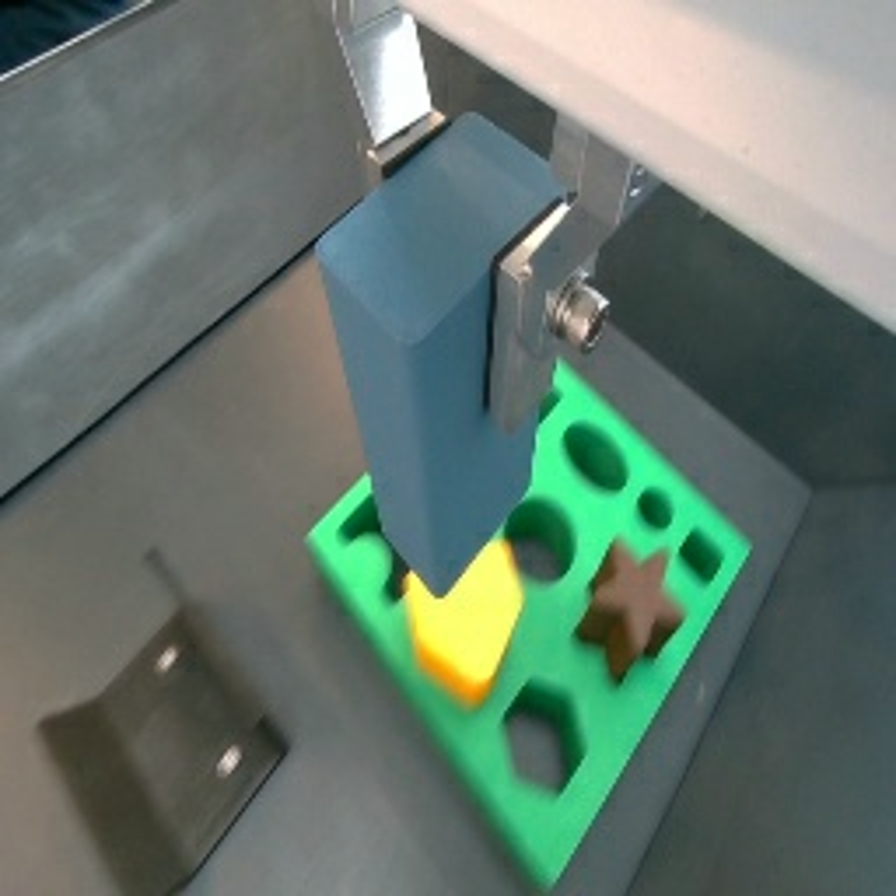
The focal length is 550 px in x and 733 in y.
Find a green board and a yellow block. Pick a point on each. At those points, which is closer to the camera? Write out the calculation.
Green board: at (579, 495), depth ≈ 41.0 cm
Yellow block: at (463, 638), depth ≈ 31.2 cm
Comparison: 31.2 < 41.0
Closer to the camera: yellow block
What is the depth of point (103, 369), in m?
0.48
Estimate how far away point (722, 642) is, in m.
0.42
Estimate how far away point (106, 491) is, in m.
0.46
